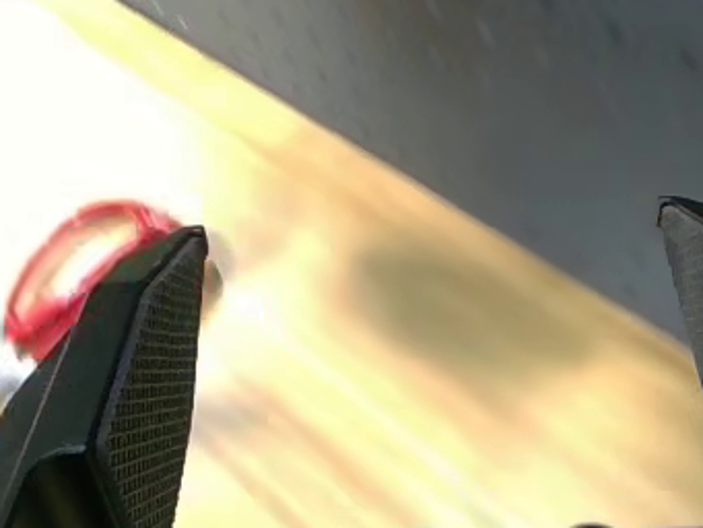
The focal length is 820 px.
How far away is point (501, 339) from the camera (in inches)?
13.22

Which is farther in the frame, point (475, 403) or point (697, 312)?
point (475, 403)

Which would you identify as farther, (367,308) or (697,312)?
(367,308)

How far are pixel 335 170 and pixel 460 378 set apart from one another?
122 mm

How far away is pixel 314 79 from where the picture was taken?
377 mm

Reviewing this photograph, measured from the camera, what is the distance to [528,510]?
0.979ft

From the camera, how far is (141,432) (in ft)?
0.307

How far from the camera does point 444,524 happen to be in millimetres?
299

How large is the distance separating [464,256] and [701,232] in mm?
249

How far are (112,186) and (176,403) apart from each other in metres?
0.319

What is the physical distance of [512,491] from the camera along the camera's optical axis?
11.92 inches

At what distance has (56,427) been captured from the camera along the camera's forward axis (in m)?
0.083

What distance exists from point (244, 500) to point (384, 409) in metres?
0.063

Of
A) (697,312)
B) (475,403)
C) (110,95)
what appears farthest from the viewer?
(110,95)

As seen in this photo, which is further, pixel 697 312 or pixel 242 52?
pixel 242 52

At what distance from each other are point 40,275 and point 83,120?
0.100m

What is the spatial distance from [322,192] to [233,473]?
0.442 feet

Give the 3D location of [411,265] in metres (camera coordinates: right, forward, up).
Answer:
(0.027, 0.360, 0.000)

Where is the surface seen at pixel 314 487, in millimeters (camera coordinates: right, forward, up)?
(-14, 315, -84)

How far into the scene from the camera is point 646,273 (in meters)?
0.303

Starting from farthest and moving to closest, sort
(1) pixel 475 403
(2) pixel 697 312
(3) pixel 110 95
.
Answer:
(3) pixel 110 95, (1) pixel 475 403, (2) pixel 697 312

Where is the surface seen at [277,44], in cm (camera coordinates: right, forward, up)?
(-3.5, 37.7, 10.4)

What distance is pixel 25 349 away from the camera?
1.147 feet
